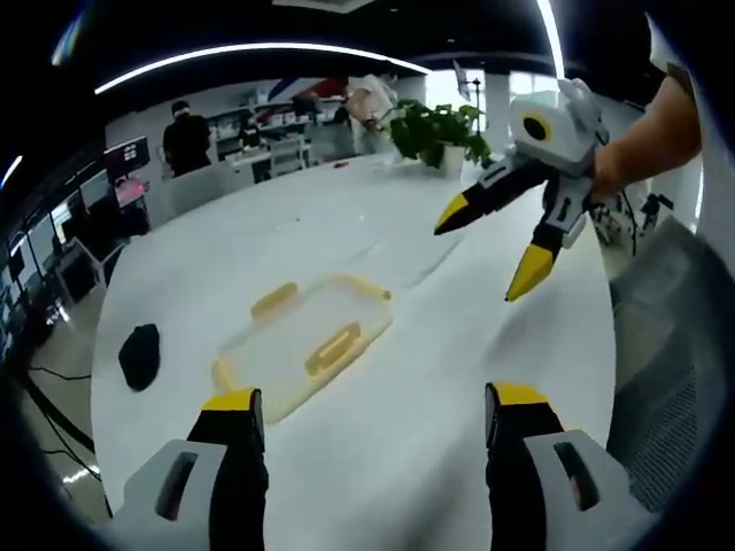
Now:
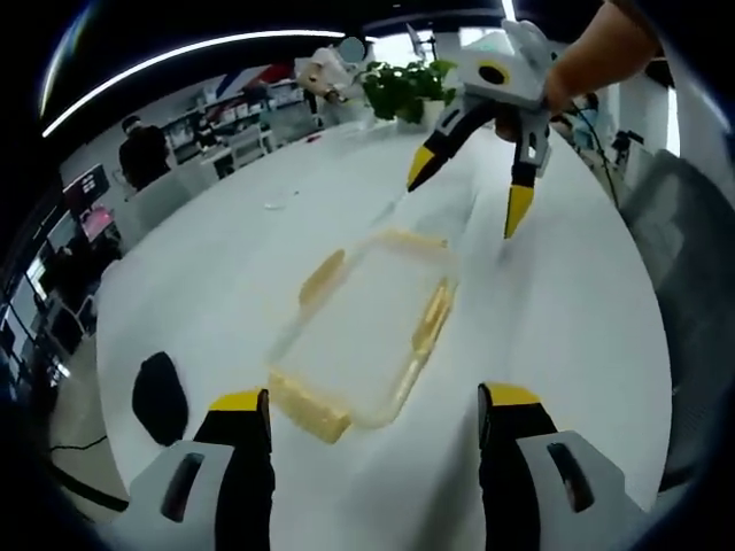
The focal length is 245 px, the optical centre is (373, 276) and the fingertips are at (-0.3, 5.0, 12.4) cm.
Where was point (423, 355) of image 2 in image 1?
[320, 380]
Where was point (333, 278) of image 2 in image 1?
[287, 303]
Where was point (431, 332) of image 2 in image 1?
[329, 365]
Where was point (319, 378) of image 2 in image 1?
[245, 375]
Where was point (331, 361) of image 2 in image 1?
[258, 365]
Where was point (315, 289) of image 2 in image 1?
[268, 308]
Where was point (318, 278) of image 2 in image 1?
[270, 301]
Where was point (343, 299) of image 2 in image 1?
[288, 322]
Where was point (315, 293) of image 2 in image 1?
[268, 311]
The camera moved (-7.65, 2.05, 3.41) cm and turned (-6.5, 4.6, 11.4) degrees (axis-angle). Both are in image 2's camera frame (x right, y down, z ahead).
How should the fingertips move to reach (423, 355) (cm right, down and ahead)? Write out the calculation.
Same point in image 1: (320, 380)
Lens distortion: small
With the camera's turn undone = (320, 380) rotated by (6.5, -4.6, -11.4) degrees = (320, 360)
Disparity in x = 320 - 423 = -103 px
Pixels from centre = 320 - 373 = -53 px
Depth = (focal length · move right - pixels from centre · move ahead) / disparity = (245 · (-7.65) - (-53) · 3.41) / (-103) = (-1874.25 - (-180.73)) / (-103) = -1693.52 / (-103) = 16.4 cm
Right of the camera ≈ 3.5 cm
Down from the camera ≈ 5.6 cm
Offset = (right, down, depth) - fingertips = (3.5, 5.6, 16.4) - (-0.3, 5.0, 12.4) = (3.8, 0.6, 4.0) cm
Between the fingers? no
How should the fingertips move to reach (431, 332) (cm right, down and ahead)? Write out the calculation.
Same point in image 1: (329, 365)
Lens distortion: small
With the camera's turn undone = (329, 365) rotated by (6.5, -4.6, -11.4) degrees = (326, 344)
Disparity in x = 326 - 431 = -105 px
Pixels from centre = 326 - 373 = -47 px
Depth = (focal length · move right - pixels from centre · move ahead) / disparity = (245 · (-7.65) - (-47) · 3.41) / (-105) = (-1874.25 - (-160.27)) / (-105) = -1713.98 / (-105) = 16.3 cm
Right of the camera ≈ 4.0 cm
Down from the camera ≈ 3.9 cm
Offset = (right, down, depth) - fingertips = (4.0, 3.9, 16.3) - (-0.3, 5.0, 12.4) = (4.3, -1.1, 3.9) cm
Between the fingers? no
